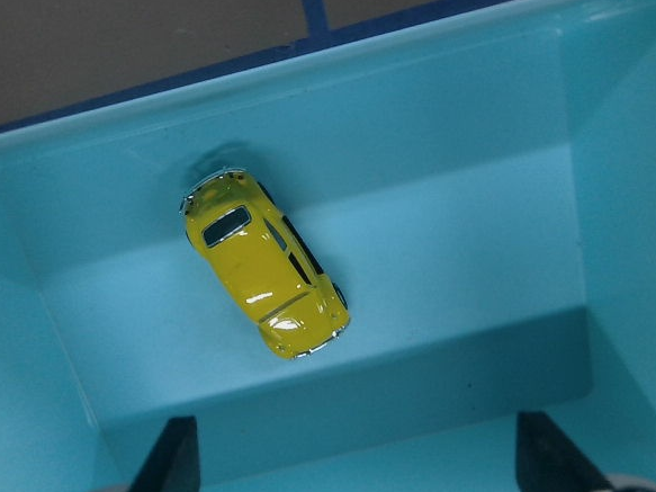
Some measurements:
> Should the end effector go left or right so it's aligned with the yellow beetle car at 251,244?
left
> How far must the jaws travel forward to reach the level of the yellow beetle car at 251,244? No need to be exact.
3 in
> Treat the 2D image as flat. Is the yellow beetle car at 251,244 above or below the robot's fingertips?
above
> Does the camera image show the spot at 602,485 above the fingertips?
no
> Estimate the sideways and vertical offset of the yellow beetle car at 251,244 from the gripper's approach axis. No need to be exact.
2 in to the left, 2 in up
